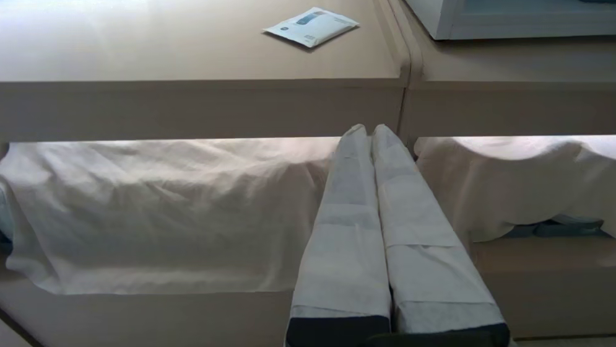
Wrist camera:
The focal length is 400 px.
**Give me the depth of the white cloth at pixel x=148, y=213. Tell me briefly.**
863 millimeters or so.

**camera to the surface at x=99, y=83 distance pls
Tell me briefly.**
Roughly 527 millimeters from the viewpoint.

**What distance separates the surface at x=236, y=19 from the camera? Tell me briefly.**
Roughly 662 millimeters.

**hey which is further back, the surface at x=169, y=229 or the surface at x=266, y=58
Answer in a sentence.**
The surface at x=169, y=229, it's more distant.

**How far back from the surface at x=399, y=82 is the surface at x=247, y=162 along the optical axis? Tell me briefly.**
323 millimeters, approximately.

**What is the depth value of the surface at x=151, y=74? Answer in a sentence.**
It's roughly 533 millimeters from the lens.

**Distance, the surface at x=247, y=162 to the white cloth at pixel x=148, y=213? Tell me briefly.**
Looks like 231 millimeters.

